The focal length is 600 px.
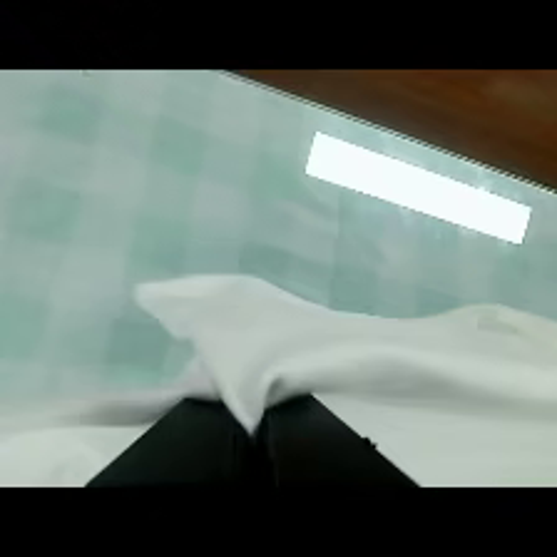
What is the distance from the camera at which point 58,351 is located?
0.372 metres

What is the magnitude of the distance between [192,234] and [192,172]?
1.89 inches

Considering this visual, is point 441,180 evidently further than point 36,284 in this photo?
Yes

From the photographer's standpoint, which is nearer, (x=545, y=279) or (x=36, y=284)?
(x=36, y=284)

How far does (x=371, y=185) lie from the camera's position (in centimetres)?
48.8

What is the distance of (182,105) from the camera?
44.6 cm

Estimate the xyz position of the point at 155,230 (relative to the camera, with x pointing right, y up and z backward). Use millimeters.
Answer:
(-72, 40, -410)

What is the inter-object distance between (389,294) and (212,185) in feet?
0.524

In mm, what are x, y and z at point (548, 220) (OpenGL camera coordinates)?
(266, 63, -551)

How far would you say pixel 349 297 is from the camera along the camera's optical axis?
1.481 feet

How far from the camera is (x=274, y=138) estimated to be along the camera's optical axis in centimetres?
46.6

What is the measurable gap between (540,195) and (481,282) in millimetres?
124

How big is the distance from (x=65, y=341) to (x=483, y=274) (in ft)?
1.113

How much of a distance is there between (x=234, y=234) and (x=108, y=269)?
94 mm

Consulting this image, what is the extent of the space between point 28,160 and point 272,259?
0.586 feet

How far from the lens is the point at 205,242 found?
42.2 cm

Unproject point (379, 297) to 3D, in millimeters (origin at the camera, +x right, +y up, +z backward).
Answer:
(92, -7, -461)

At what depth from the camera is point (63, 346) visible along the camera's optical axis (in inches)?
14.73

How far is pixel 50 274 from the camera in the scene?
14.85 inches

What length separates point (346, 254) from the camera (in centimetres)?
46.1
